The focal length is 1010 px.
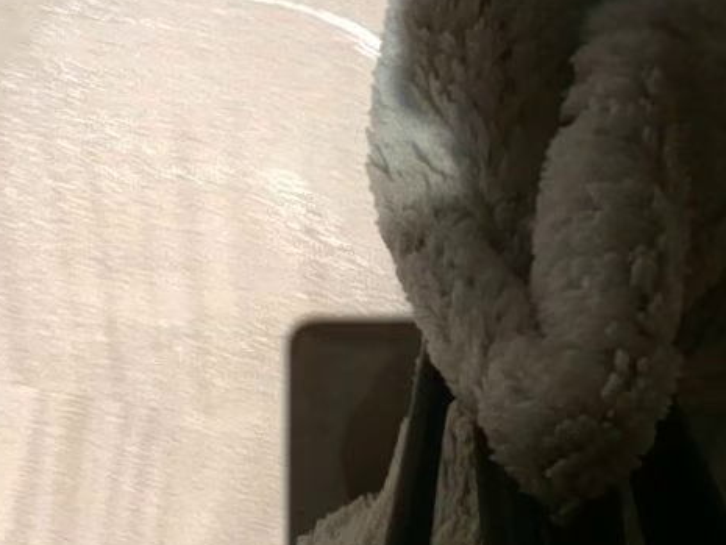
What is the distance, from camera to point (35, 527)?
19.5cm

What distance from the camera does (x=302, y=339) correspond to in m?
0.182

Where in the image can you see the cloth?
[640, 166]

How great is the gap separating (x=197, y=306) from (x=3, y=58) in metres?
0.052

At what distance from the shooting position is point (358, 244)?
0.580 ft

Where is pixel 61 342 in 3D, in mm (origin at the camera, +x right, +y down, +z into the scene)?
(-54, 13, 187)

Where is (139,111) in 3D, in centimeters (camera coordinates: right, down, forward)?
(-3.7, -2.7, 17.7)

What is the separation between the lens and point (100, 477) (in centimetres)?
19.2

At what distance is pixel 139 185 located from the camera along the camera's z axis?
180 millimetres

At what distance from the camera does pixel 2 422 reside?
7.54 inches

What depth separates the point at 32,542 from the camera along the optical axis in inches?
7.72

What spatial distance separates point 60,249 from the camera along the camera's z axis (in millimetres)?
183
